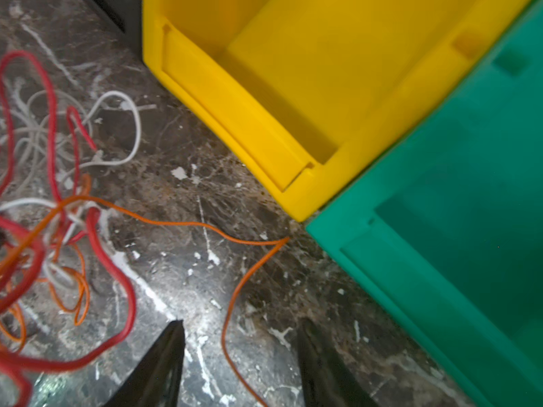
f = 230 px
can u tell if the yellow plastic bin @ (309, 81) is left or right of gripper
I'd say right.
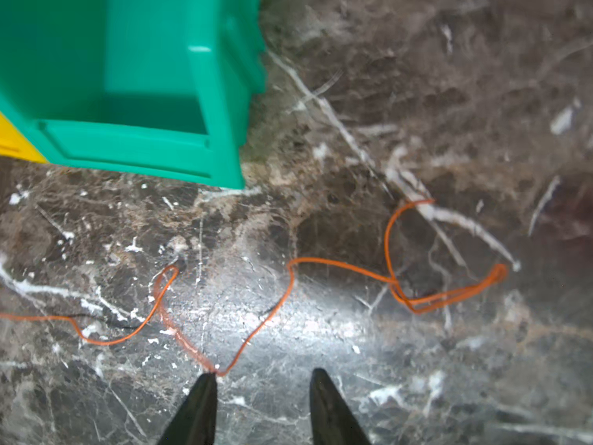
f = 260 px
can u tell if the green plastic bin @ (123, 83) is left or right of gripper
I'd say left.
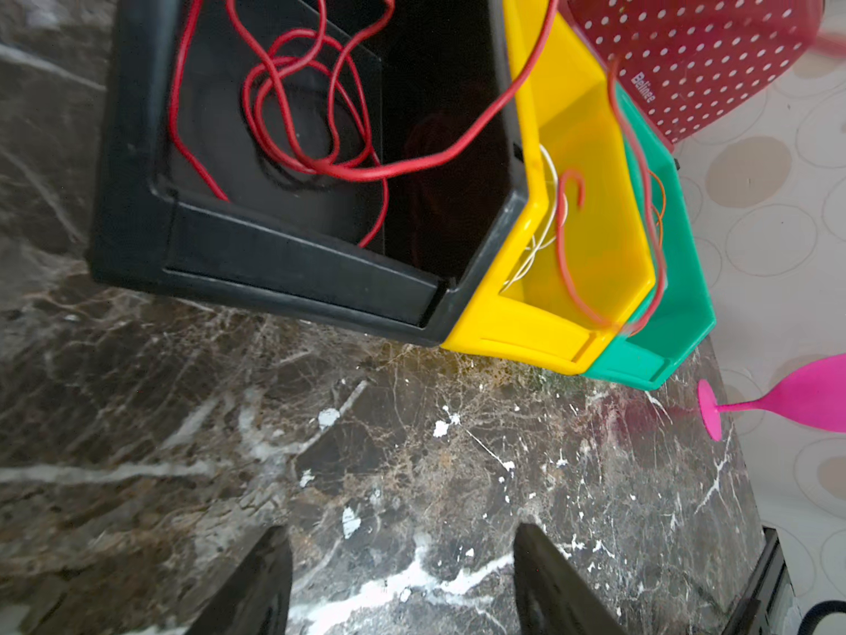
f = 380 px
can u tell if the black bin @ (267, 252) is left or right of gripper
I'd say left.
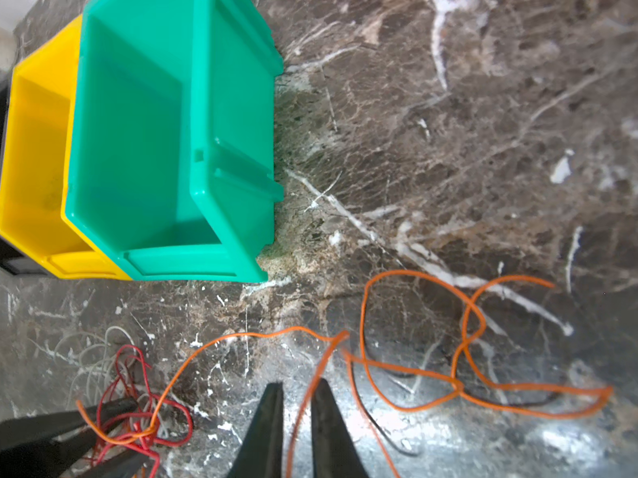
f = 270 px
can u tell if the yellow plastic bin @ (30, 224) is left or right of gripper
I'd say left.
